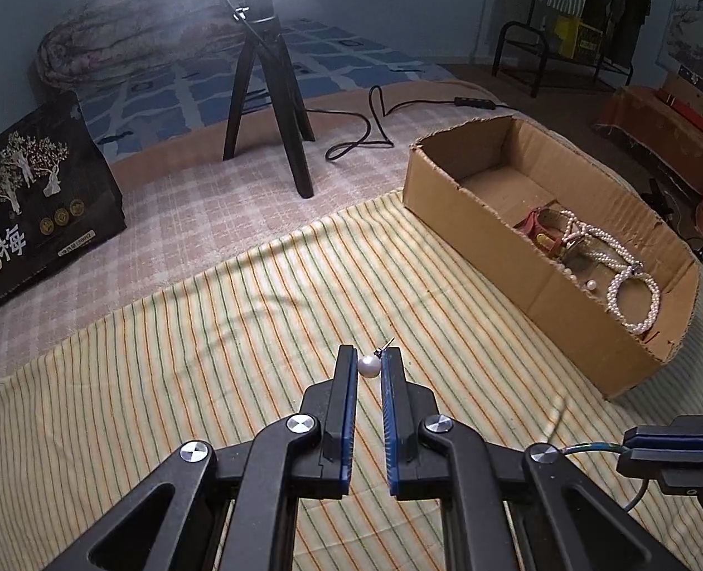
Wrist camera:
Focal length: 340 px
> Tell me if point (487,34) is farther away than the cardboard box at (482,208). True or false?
true
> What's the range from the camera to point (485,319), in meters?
Roughly 0.233 m.
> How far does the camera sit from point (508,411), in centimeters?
19.2 cm.
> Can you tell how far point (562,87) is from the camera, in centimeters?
About 163.7 cm.
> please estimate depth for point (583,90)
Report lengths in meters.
Looks like 1.709 m.
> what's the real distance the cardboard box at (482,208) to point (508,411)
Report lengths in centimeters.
Close to 13.5 cm.
